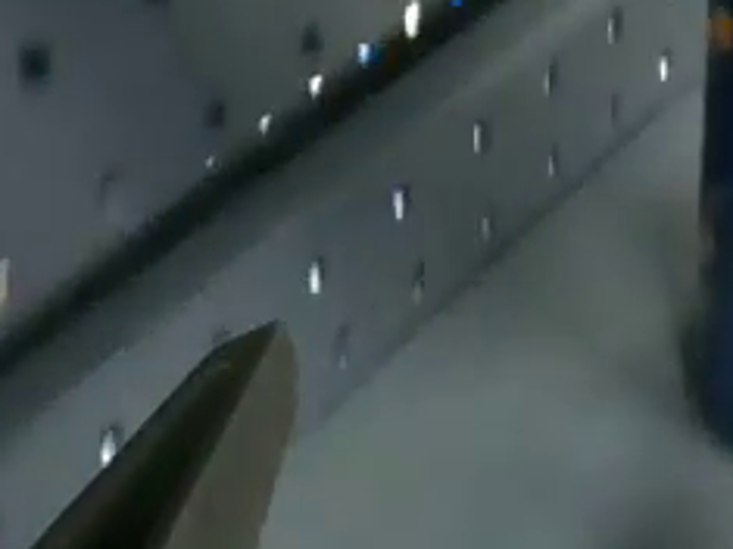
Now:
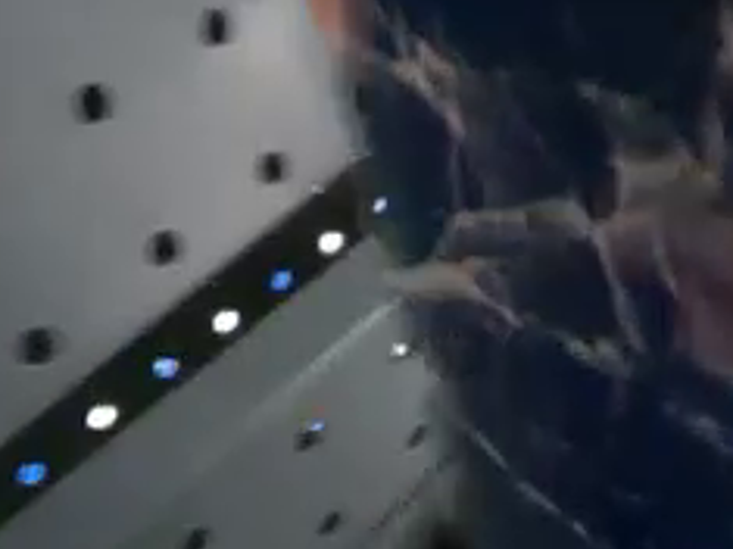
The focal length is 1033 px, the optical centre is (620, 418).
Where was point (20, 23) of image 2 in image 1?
out of view
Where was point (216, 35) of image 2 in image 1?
out of view
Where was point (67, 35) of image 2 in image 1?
out of view
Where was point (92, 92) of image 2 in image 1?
out of view
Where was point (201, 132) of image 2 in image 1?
out of view
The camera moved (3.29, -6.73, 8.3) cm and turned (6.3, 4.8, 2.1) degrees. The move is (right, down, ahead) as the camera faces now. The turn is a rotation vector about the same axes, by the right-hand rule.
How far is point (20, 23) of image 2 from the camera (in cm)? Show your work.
In image 1: out of view, so can't triangulate
Estimated depth ≈ 12.3 cm
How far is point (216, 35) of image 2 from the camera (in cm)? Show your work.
In image 1: out of view, so can't triangulate
Estimated depth ≈ 15.0 cm
